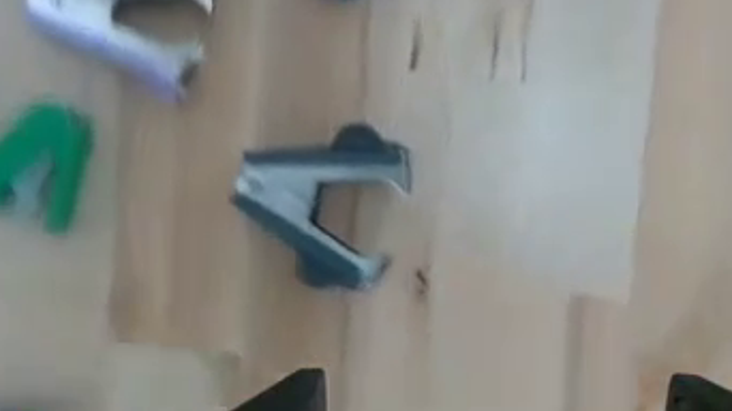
Q1. If someone viewed this photo upside down, would the lilac staple remover located at (82, 5) look lower than the grey staple remover located at (283, 189) to them?
A1. Yes

Q2. If the gripper visits the grey staple remover located at (283, 189) and then comes home, is the outward part of the trip rightward as seen from the wrist camera?
A2. No

Q3. Which way should a wrist camera swing, left or right, to re-center its view from the grey staple remover located at (283, 189) to the lilac staple remover located at (82, 5)?
A3. Left

Q4. Would cropping away the right half of the photo leave the lilac staple remover located at (82, 5) in it?
A4. Yes

